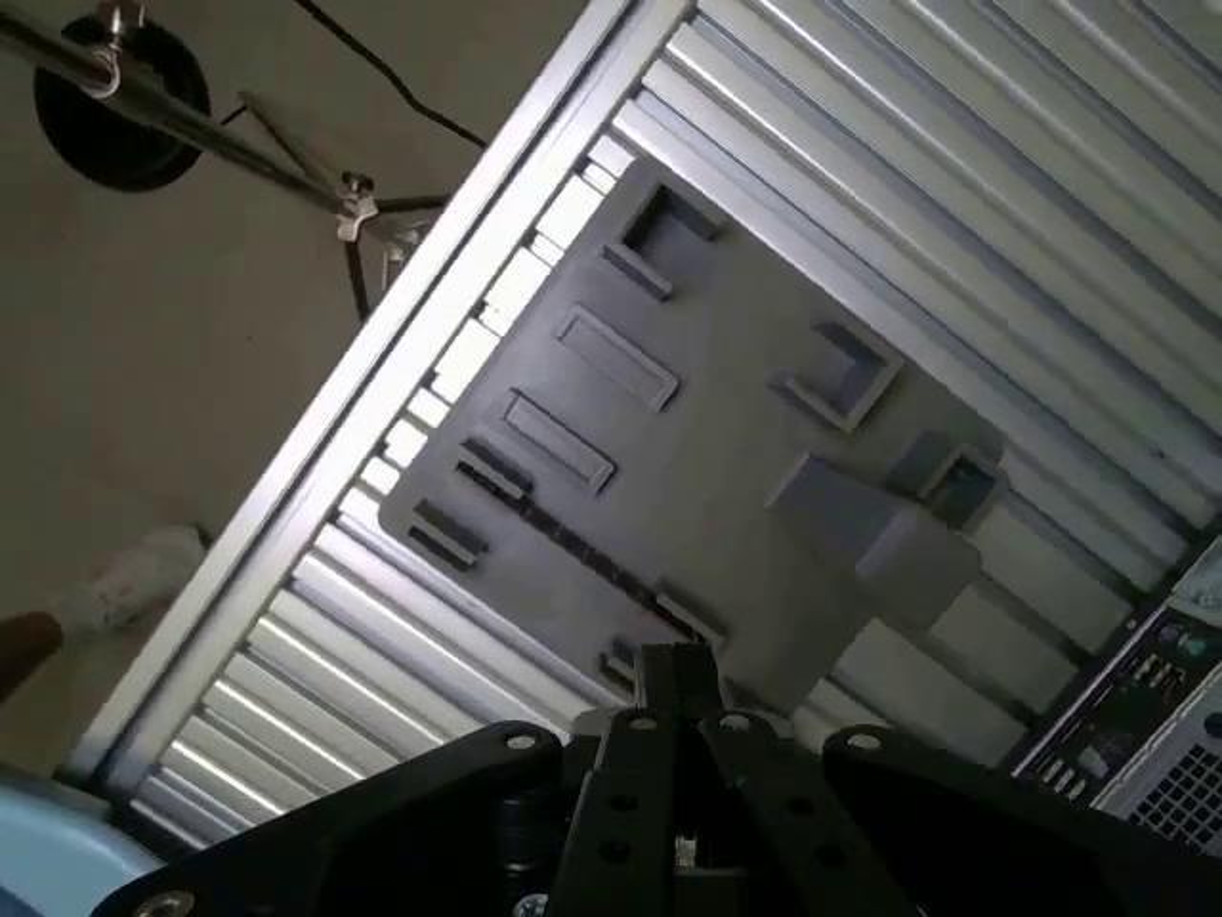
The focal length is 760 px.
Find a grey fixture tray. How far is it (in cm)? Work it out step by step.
Position in the image: (617, 486)
Edges: (584, 668), (844, 312)
Size in pixels = √((844 − 584)² + (668 − 312)²) = 441 px
Real size ≈ 19.8 cm
Distance from the camera = focal length × real size ÷ size in pixels = 760 × 19.8 ÷ 441 = 34.1 cm
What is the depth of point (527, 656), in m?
0.365
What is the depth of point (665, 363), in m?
0.339
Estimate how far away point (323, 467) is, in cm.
35.3
